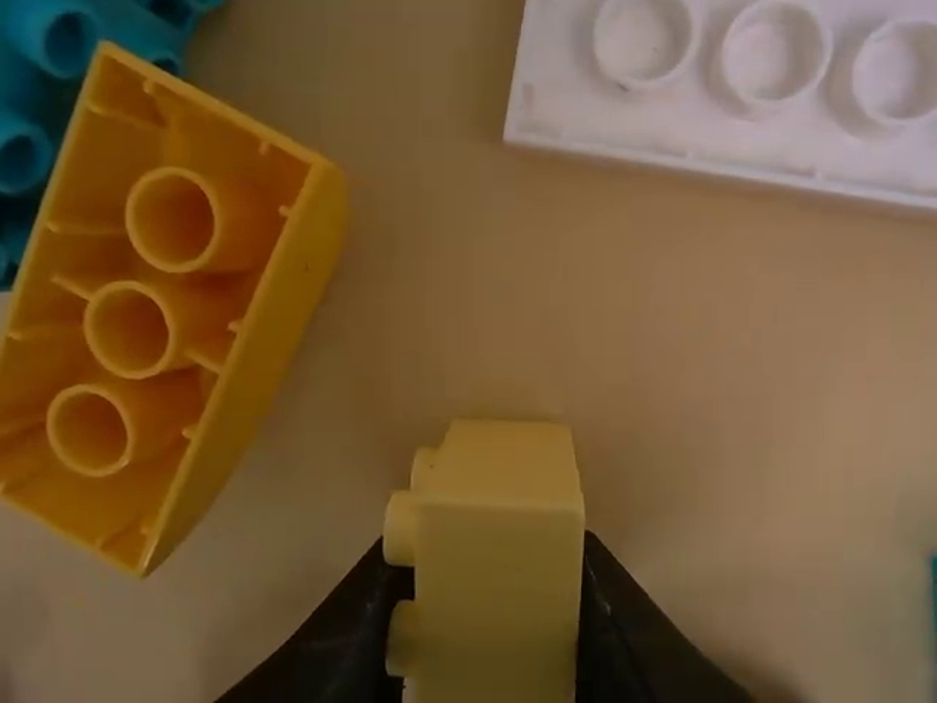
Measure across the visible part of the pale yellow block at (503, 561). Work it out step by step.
Real size ≈ 2.5 cm
Endpoints: (388, 561), (580, 561)
Size in pixels = 580 − 388 = 192 px
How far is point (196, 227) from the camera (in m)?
0.080
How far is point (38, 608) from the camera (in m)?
0.115
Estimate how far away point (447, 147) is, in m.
0.089
